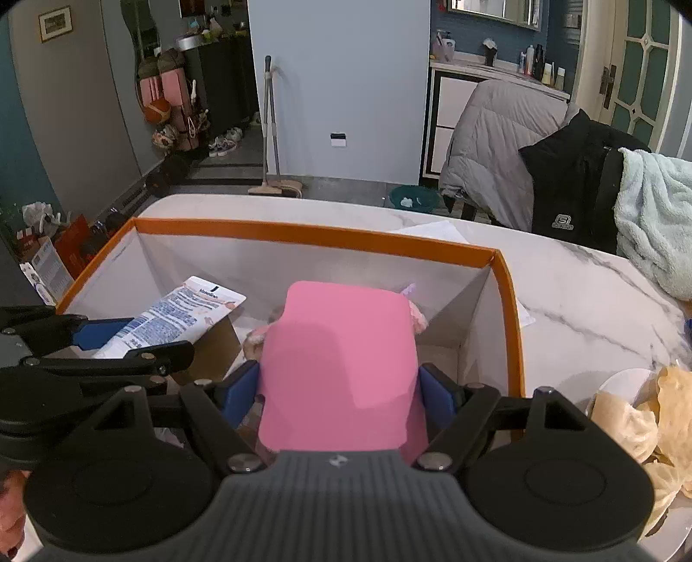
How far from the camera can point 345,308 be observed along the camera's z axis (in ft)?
0.51

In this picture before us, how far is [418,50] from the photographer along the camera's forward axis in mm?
1215

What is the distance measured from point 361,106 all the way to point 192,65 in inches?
65.78

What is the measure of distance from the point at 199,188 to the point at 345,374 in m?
2.28

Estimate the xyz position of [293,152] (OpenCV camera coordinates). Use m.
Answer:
(-0.285, -0.824, 1.770)

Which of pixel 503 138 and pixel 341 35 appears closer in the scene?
pixel 503 138

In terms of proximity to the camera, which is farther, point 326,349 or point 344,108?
point 344,108

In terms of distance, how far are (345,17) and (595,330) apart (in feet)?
5.36

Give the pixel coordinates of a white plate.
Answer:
(629, 384)

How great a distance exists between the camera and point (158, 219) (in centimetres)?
22.9

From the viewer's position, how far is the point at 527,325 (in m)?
0.29

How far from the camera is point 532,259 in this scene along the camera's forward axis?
1.172 ft

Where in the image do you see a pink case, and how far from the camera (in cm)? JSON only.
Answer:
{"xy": [342, 368], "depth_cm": 12.9}

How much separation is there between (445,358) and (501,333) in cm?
9.7

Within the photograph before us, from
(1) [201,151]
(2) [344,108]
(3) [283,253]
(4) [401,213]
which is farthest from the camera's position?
(1) [201,151]

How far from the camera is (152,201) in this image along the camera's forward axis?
1933mm

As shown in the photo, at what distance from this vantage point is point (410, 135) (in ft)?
5.16

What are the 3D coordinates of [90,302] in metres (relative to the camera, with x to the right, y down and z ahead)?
(-0.196, 0.008, 0.197)

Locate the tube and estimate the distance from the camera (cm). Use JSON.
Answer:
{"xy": [173, 320], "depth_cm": 19.2}

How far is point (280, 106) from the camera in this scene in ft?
5.11
